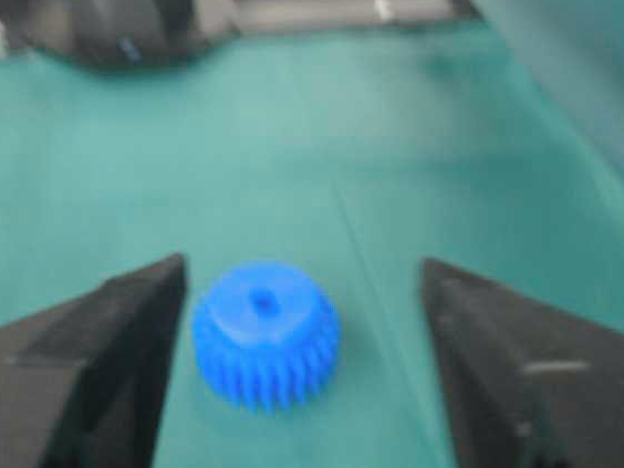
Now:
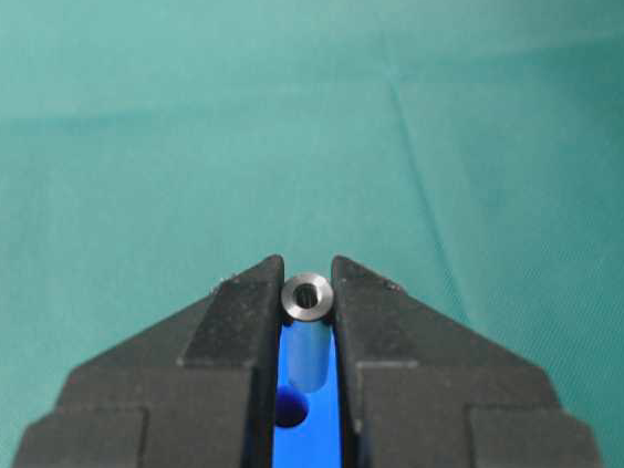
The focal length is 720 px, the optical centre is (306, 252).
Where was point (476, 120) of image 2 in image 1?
[385, 196]
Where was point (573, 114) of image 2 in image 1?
[446, 193]
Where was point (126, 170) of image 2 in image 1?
[168, 223]
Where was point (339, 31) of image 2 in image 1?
[300, 152]
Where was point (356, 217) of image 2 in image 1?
[311, 244]
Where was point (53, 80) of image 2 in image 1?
[120, 177]
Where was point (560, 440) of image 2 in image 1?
on the gripper
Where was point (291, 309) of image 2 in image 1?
moved
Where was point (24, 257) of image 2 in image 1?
[105, 265]
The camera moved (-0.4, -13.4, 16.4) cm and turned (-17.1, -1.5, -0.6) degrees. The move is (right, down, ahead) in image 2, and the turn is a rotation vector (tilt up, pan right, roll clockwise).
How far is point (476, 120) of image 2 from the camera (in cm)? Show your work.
Same point in image 1: (385, 196)
Lens distortion: small
Corrected for the turn = (385, 196) rotated by (17.1, 1.5, 0.6) degrees = (412, -32)
Shift in y = -32 - 120 = -152 px
Pixels from centre = -32 - 252 = -284 px
Depth = (focal length * move down - pixels from centre * move ahead) / shift = (720 * (-13.4) - (-284) * 16.4) / (-152) = (-9648 - (-4657.6)) / (-152) = -4990.4 / (-152) = 32.8 cm
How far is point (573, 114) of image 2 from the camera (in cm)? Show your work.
Same point in image 1: (446, 193)
Lens distortion: small
Corrected for the turn = (446, 193) rotated by (17.1, 1.5, 0.6) degrees = (479, -35)
Shift in y = -35 - 114 = -149 px
Pixels from centre = -35 - 252 = -287 px
Depth = (focal length * move down - pixels from centre * move ahead) / shift = (720 * (-13.4) - (-287) * 16.4) / (-149) = (-9648 - (-4706.8)) / (-149) = -4941.2 / (-149) = 33.2 cm
